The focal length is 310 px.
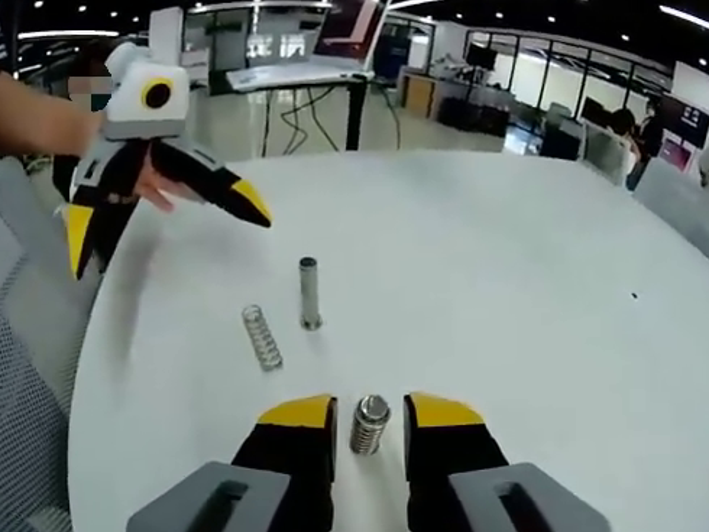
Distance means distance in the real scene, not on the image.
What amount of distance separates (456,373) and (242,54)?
17.325 ft

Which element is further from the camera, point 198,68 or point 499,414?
point 198,68

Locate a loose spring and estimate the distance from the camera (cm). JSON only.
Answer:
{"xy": [264, 336], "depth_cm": 20.9}

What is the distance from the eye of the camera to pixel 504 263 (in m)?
0.308

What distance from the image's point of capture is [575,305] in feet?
0.845

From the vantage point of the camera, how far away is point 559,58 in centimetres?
336.7

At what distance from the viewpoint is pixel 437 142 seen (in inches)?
134.97

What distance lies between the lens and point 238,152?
2.553 meters

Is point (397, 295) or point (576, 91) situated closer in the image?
point (397, 295)

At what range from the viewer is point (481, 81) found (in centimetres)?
401.1

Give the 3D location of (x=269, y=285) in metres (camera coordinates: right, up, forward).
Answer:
(-0.073, -0.017, 0.258)

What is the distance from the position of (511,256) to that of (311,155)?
1.284 feet

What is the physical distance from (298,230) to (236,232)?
0.070 meters

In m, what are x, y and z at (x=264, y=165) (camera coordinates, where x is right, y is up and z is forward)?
(-0.155, 0.172, 0.491)

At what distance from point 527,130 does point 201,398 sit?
5420mm

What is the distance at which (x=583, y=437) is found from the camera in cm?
14.6

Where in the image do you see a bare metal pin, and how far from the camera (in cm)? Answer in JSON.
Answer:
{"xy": [308, 294], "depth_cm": 20.7}

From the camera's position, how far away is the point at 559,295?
27.0 cm

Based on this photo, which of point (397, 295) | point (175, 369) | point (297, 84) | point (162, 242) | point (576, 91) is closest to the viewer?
point (175, 369)
